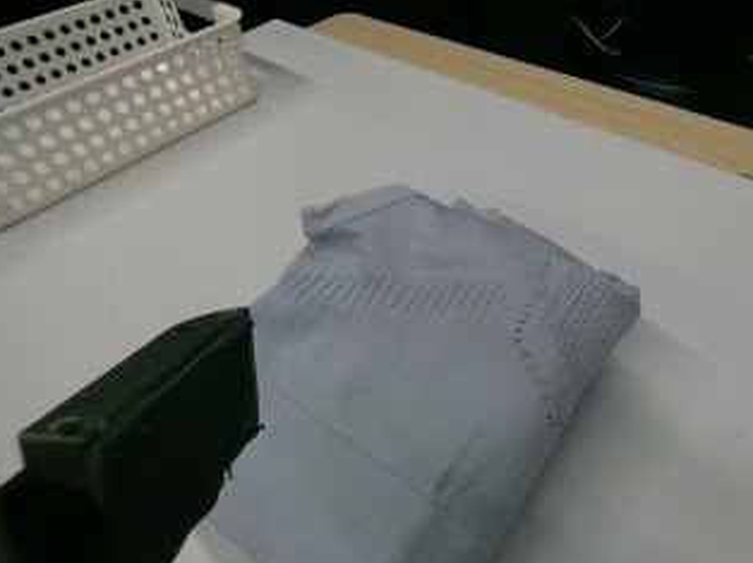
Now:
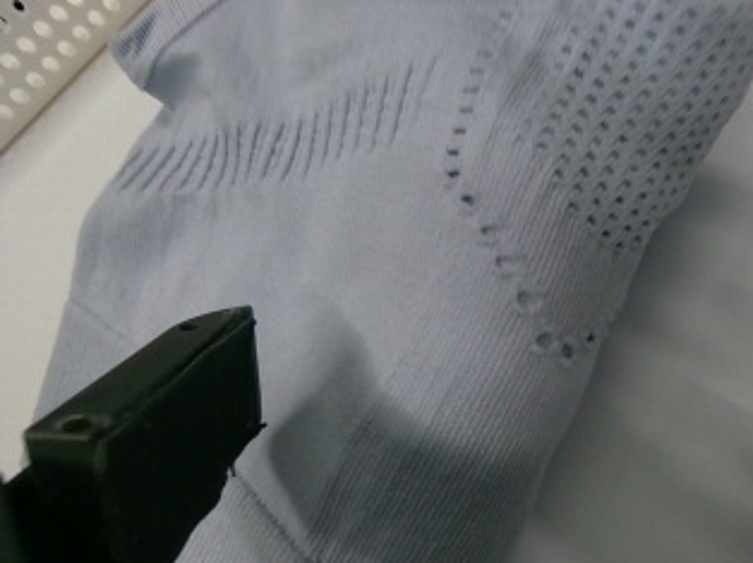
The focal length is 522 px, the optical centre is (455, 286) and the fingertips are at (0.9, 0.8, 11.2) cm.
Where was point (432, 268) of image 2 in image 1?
[502, 378]
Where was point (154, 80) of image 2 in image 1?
[323, 236]
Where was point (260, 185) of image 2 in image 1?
[386, 313]
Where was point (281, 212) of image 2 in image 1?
[398, 331]
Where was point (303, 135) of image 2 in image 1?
[419, 293]
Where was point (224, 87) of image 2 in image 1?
[376, 255]
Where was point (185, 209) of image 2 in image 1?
[326, 313]
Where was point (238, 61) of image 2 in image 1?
[385, 243]
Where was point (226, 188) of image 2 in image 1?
[359, 308]
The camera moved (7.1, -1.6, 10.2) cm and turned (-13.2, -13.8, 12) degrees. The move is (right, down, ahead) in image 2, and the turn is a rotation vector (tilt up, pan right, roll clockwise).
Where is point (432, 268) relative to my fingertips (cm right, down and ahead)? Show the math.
In image 1: (502, 378)
Lens distortion: small
With the camera's turn undone = (502, 378) rotated by (13.2, 13.8, -12) degrees = (639, 233)
Parallax in x = 639 - 432 = 207 px
Pixels from centre = 639 - 455 = 184 px
Depth = (focal length * move right - pixels from centre * move ahead) / parallax = (522 * 7.1 - 184 * 10.2) / 207 = (3706.2 - 1876.8) / 207 = 1829.4 / 207 = 8.8 cm
Right of the camera = (x - centre x) * depth / focal length = (432 - 455) * 8.8 / 522 = -0.4 cm
Down from the camera = (y - centre y) * depth / focal length = (268 - 286) * 8.8 / 522 = -0.3 cm
From the fingertips = (right, down, depth) - fingertips = (-0.4, -0.3, 8.8) - (0.9, 0.8, 11.2) = (-1.3, -1.1, -2.4) cm
Between the fingers? maybe
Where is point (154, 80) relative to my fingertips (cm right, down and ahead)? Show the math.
In image 1: (323, 236)
Lens distortion: small
With the camera's turn undone = (323, 236) rotated by (13.2, 13.8, -12) degrees = (428, 130)
Parallax in x = 428 - 154 = 274 px
Pixels from centre = 428 - 455 = -27 px
Depth = (focal length * move right - pixels from centre * move ahead) / parallax = (522 * 7.1 - (-27) * 10.2) / 274 = (3706.2 - (-275.4)) / 274 = 3981.6 / 274 = 14.5 cm
Right of the camera ≈ -8.5 cm
Down from the camera ≈ -5.8 cm
From the fingertips = (right, down, depth) - fingertips = (-8.5, -5.8, 14.5) - (0.9, 0.8, 11.2) = (-9.4, -6.6, 3.3) cm
Between the fingers? no
